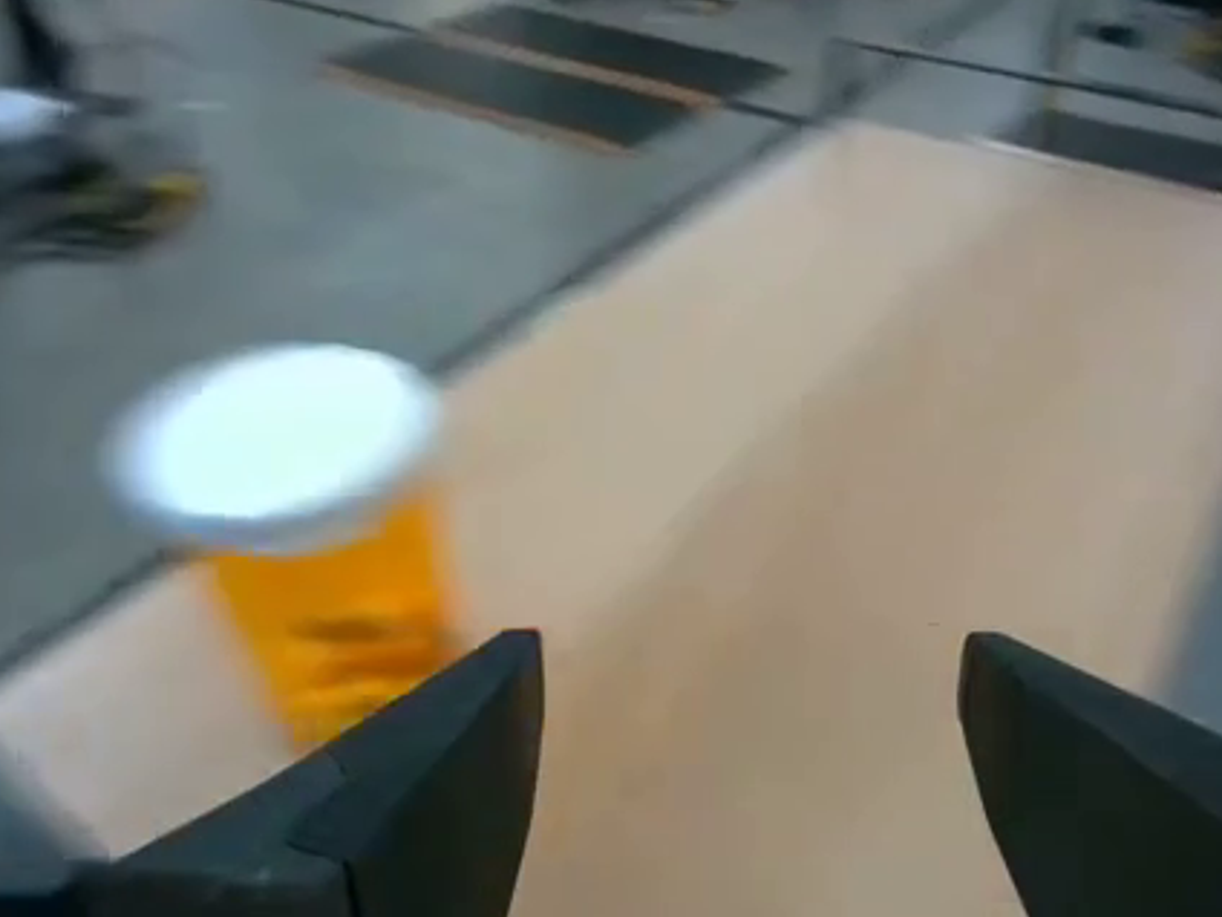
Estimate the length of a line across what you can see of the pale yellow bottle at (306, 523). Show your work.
Physical size ≈ 4.1 cm
Edge pixels: (218, 586), (439, 429)
Size in the image = sqrt((439 - 218)^2 + (586 - 429)^2) = 271 px
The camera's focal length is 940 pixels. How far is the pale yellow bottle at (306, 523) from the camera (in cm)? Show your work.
Distance from the camera = focal length * physical size / size in the image = 940 * 4.1 / 271 = 14.2 cm
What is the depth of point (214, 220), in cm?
245.6
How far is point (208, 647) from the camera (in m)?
0.199
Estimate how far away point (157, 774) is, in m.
0.175
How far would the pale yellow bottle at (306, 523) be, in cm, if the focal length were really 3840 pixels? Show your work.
Distance from the camera = focal length * physical size / size in the image = 3840 * 4.1 / 271 = 58.1 cm
